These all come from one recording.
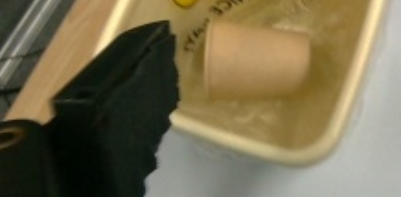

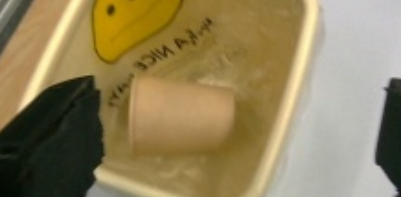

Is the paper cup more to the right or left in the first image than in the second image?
Right
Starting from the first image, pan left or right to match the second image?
Right
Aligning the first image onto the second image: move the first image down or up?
Down
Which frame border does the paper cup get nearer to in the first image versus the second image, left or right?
Right
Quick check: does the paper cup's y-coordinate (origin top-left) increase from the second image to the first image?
No
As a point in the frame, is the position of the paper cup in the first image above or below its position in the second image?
Above
